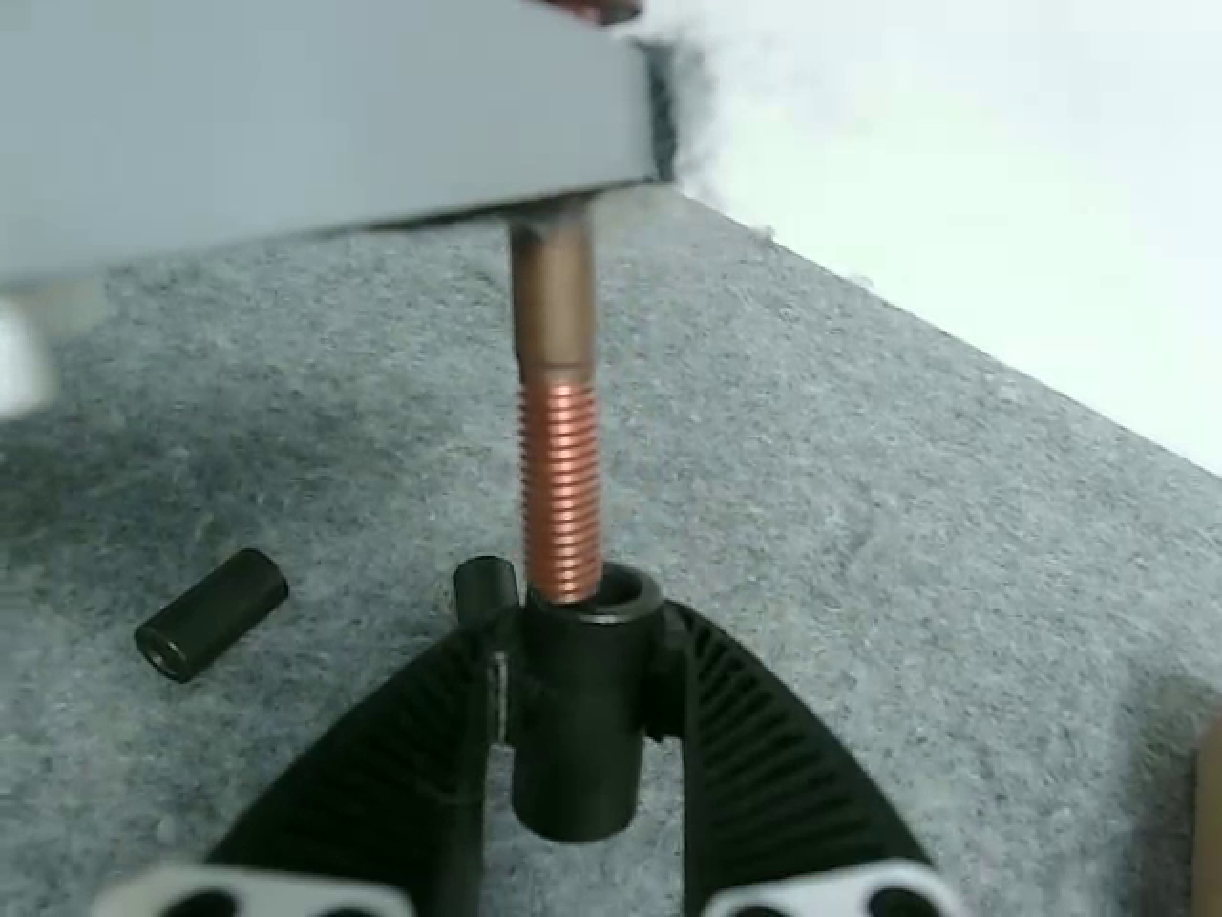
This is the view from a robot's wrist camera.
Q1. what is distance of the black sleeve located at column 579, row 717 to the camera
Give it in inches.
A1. approx. 4.6 in

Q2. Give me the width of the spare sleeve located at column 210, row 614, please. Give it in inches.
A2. approx. 0.7 in

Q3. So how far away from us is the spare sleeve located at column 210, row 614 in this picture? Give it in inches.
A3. approx. 8.5 in

